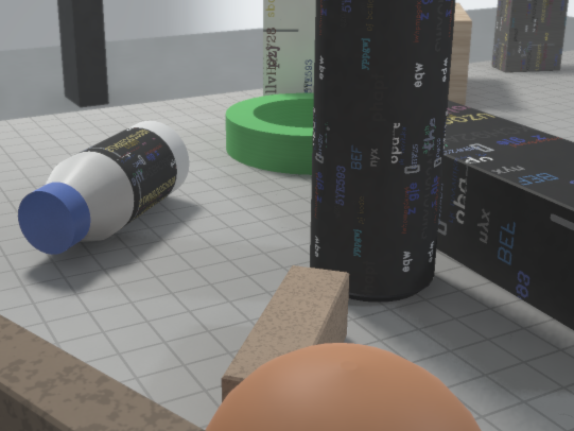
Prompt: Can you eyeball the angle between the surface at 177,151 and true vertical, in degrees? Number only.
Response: 25

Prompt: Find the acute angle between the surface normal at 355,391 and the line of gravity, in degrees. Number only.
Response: 10

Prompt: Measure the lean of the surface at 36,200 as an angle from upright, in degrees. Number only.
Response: 0

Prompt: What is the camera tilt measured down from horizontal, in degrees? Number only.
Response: 21

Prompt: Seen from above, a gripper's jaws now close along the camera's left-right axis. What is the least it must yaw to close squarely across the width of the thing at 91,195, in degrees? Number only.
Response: 19

